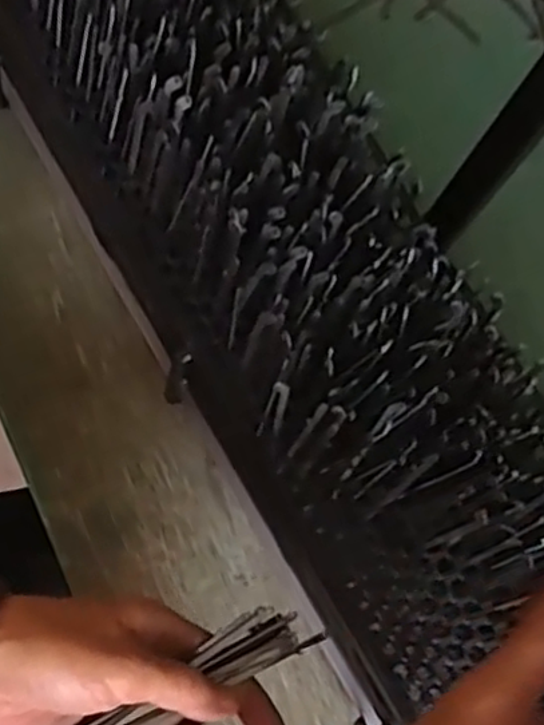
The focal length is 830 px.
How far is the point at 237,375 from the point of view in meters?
0.422

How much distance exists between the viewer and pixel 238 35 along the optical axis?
428 mm

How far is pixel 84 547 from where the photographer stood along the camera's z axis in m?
0.455

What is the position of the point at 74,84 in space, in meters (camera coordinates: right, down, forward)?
(-0.105, -0.140, 0.446)

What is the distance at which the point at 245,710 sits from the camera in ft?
1.158

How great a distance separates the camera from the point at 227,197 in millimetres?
395

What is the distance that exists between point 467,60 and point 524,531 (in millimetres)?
353

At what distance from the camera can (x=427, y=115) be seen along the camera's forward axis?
629 mm

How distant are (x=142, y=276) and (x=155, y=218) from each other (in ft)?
0.100

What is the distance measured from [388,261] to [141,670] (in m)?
0.210

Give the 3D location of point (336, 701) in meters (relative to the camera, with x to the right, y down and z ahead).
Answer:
(0.035, 0.190, 0.454)

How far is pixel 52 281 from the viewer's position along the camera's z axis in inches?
19.79

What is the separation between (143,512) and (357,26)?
353mm

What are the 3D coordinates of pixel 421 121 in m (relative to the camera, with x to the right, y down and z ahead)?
(0.096, -0.159, 0.630)

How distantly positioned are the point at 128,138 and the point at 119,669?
0.842 feet

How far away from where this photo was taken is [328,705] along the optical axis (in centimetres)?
45.2

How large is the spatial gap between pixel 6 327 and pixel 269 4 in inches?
8.64

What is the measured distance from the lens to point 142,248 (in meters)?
0.437
